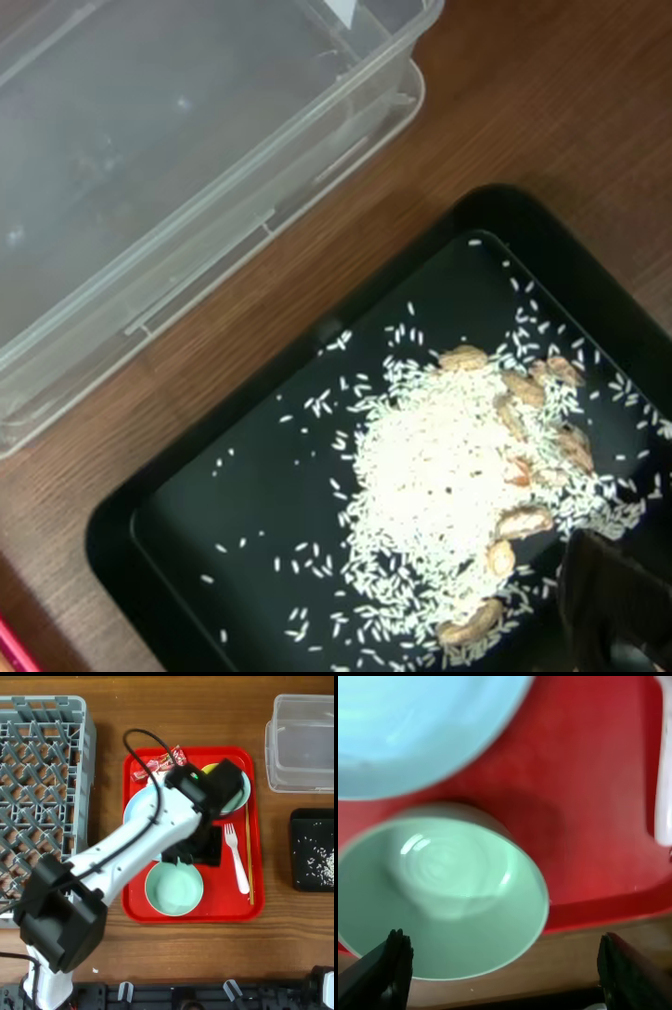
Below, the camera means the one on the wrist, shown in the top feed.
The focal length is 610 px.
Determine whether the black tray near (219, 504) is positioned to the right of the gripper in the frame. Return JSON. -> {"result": false}
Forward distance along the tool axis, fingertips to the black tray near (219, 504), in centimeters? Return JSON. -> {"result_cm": 17.7}
